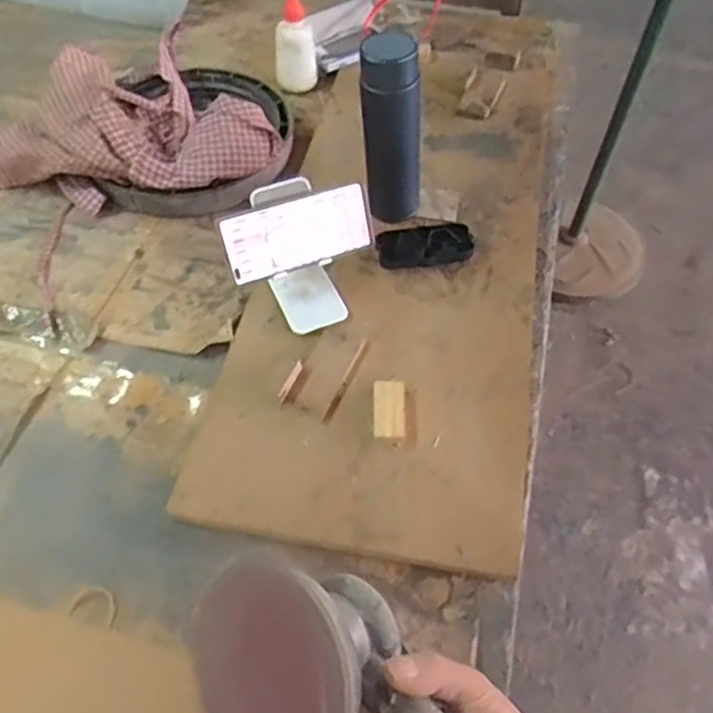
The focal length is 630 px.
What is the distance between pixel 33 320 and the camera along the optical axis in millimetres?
717

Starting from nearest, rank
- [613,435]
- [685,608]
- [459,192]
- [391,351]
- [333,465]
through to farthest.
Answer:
[333,465] → [391,351] → [459,192] → [685,608] → [613,435]

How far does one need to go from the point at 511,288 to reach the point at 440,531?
0.321 m

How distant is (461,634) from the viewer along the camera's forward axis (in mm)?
523

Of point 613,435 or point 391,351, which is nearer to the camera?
point 391,351

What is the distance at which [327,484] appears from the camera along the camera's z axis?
582 millimetres

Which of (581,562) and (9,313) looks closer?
(9,313)

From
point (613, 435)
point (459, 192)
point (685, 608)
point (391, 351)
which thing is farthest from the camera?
point (613, 435)

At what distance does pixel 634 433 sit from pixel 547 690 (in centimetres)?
63.4

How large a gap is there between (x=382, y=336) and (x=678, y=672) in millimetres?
1091

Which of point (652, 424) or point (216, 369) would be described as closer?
point (216, 369)

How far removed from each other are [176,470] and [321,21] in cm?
81.3

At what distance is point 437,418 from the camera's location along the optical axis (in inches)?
24.99

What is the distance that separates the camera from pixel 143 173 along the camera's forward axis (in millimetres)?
783

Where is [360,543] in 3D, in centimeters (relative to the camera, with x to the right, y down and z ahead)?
(0.4, 16.6, 55.9)

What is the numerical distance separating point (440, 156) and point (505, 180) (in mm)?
107

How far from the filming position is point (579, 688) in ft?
4.352

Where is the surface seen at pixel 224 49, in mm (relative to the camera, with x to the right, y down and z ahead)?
(-228, -530, 1094)

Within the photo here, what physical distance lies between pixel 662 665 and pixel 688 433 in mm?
555

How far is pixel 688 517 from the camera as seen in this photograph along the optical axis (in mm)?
1433

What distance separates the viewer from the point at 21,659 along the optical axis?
511 millimetres

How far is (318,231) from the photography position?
2.243 feet

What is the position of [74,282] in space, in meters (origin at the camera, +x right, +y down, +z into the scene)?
(-0.340, -0.089, 0.764)
